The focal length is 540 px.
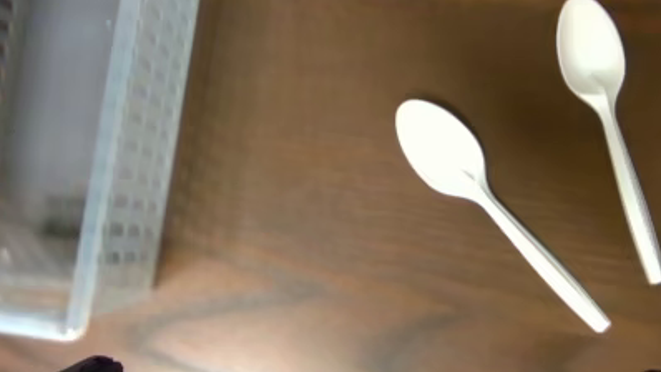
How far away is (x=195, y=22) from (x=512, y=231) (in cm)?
22.4

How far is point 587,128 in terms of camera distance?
0.303 metres

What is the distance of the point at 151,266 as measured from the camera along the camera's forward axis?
31.6 cm

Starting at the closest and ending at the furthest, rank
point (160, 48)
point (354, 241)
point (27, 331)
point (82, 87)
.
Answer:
point (27, 331)
point (160, 48)
point (354, 241)
point (82, 87)

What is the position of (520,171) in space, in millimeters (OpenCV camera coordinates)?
(110, -8, 304)

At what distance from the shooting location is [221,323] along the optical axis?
31.3 centimetres

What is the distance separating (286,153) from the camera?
32.1 centimetres

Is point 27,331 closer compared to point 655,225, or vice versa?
point 27,331

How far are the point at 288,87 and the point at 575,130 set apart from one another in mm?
170

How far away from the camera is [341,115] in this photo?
0.320 metres

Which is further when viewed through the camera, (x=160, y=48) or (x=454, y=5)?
(x=454, y=5)

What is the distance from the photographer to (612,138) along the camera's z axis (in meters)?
0.299

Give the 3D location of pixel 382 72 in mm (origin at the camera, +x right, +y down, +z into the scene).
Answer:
(32, -67, 320)

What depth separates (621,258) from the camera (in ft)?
0.957

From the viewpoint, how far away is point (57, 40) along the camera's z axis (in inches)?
13.54

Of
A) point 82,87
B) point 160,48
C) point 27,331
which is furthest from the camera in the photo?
point 82,87

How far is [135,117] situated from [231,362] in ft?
0.478

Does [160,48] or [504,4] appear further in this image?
[504,4]

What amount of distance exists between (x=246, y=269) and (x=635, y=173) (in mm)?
231

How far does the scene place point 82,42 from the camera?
1.123ft

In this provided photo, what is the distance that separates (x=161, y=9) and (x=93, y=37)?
8.0 cm

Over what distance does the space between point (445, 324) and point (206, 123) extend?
18.2 cm

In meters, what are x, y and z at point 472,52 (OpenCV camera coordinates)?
(0.084, -0.079, 0.316)
